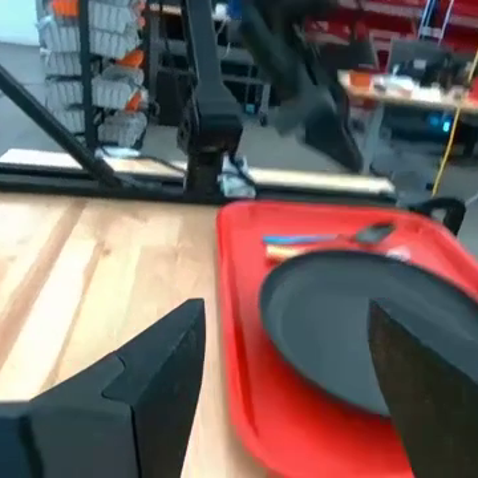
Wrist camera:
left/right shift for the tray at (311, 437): 4.1 centimeters to the right.
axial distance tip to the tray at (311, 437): 15.4 centimeters.
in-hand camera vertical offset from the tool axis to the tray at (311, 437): 19.8 centimeters down.
